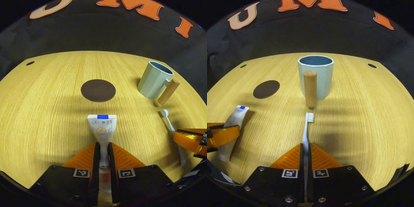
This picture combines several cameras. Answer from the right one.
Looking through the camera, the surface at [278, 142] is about 155 mm away.
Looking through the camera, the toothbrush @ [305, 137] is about 154 mm away.
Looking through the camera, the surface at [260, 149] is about 143 mm away.
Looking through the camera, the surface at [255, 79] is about 322 mm away.
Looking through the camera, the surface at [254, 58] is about 572 mm away.
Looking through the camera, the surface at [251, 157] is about 127 mm away.
